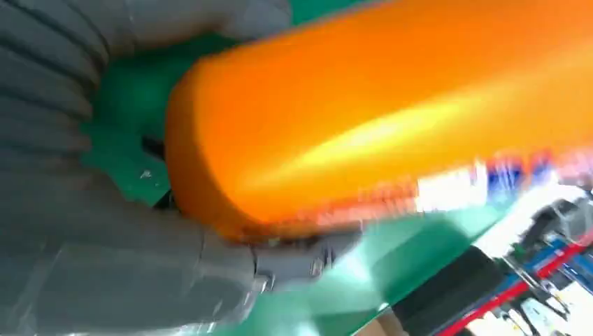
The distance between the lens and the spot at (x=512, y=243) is 1.001 meters.
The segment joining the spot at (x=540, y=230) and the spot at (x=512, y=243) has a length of 0.113 meters.
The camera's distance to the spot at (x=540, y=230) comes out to 0.908 meters.
